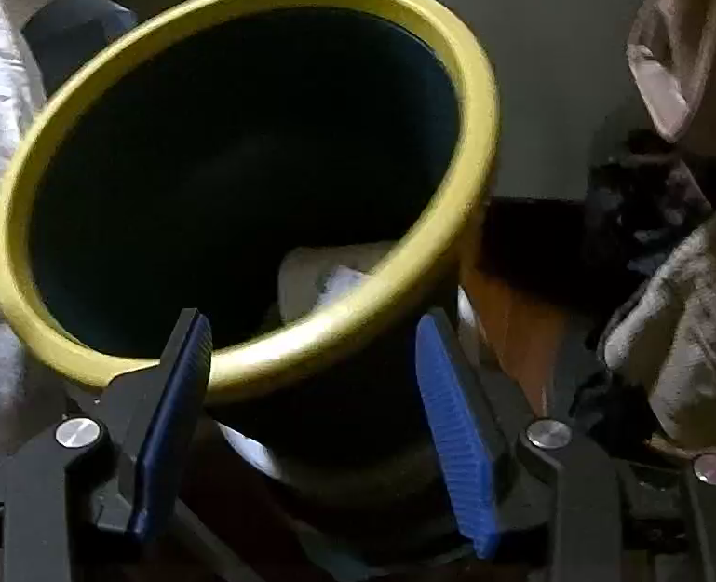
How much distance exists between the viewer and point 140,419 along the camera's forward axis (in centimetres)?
8.2

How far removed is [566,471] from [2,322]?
10.02 inches

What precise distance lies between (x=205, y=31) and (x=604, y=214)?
53.3 cm

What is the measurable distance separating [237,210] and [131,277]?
0.293 feet

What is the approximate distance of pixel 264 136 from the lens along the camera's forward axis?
34.4 cm

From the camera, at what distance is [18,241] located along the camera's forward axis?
0.23 meters

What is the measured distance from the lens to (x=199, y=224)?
35.9 cm

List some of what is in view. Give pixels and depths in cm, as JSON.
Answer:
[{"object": "yellow-rimmed dark blue bin", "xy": [243, 171], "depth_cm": 35.7}]

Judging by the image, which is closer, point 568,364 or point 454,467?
point 454,467

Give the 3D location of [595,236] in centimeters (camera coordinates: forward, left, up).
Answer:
(66.9, -29.6, 5.9)

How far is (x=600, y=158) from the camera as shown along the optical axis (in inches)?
26.23

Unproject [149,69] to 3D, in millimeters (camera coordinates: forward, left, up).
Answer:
(297, 121, 126)

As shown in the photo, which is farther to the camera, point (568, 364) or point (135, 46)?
point (568, 364)

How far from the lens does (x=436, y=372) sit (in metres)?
0.11

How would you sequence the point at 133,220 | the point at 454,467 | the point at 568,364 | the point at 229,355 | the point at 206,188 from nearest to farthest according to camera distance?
the point at 454,467 < the point at 229,355 < the point at 133,220 < the point at 206,188 < the point at 568,364

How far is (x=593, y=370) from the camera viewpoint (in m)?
0.71

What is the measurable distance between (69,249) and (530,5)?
48.4 centimetres

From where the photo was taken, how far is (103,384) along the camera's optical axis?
17.5cm
